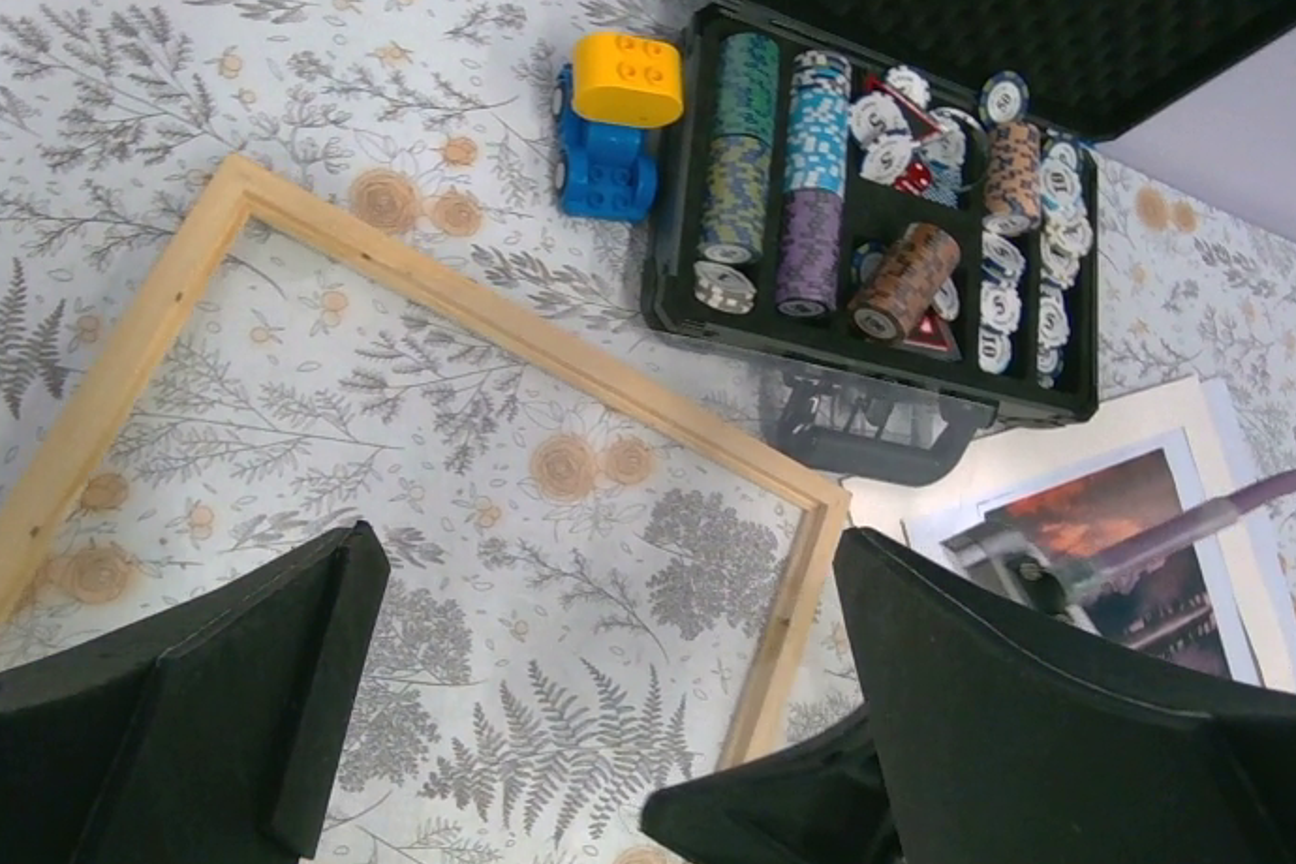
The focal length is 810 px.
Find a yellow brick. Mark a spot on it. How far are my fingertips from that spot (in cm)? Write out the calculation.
Where the fingertips would meet: pixel (606, 537), depth ≈ 14.9 cm
Yellow brick: pixel (628, 68), depth ≈ 43.4 cm
Forward = object depth - fingertip depth = 43.4 - 14.9 = 28.5 cm
Right of the fingertips ≈ 0.8 cm
Down from the fingertips ≈ -21.7 cm
Distance = sqrt(forward^2 + right^2 + down^2) = sqrt(28.5^2 + 0.8^2 + (-21.7)^2) = 35.8 cm
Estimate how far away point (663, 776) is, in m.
0.465
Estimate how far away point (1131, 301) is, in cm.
66.3
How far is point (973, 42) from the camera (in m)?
0.522
